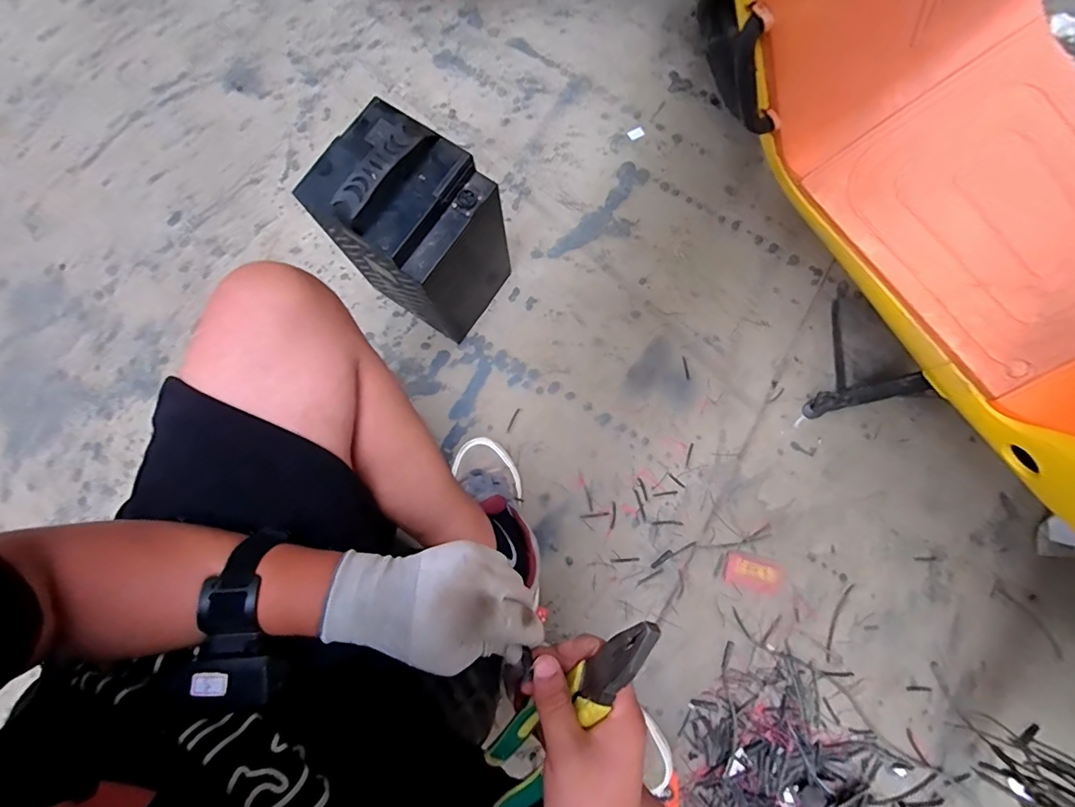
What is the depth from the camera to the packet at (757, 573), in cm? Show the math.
Edges: (724, 565), (782, 582)
Actual size across the view ≈ 9.0 cm
Size in the image = √((782 − 724)² + (582 − 565)²) = 60 px
Focal length ≈ 470 px
Depth = focal length × actual size / size in the image = 470 × 9.0 / 60 = 70.5 cm
